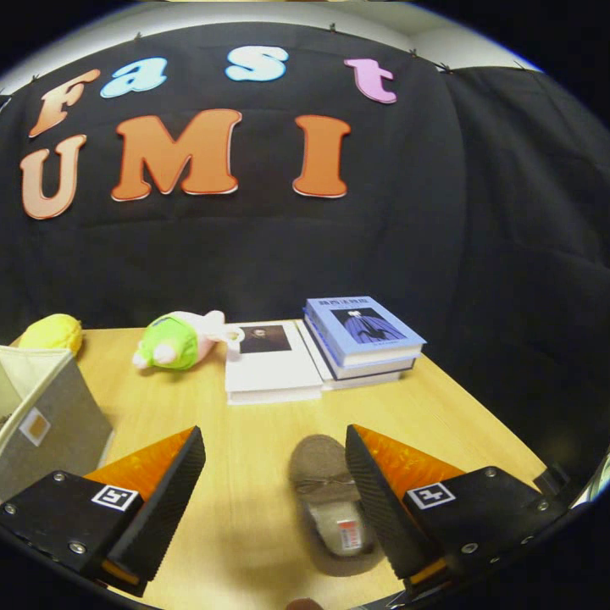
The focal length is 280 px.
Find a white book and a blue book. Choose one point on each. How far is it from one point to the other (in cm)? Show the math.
White book: at (271, 374), depth ≈ 46.9 cm
Blue book: at (368, 337), depth ≈ 45.5 cm
Difference across the image ≈ 18.1 cm
Depth difference = 46.9 - 45.5 = 1.4 cm
Straight-line distance = √(difference across the image² + depth difference²) = √(18.1² + 1.4²) = 18.2 cm
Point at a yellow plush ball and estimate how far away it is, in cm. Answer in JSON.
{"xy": [52, 333], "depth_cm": 46.2}
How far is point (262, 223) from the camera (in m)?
0.73
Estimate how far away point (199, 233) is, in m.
0.72
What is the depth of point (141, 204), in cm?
65.7
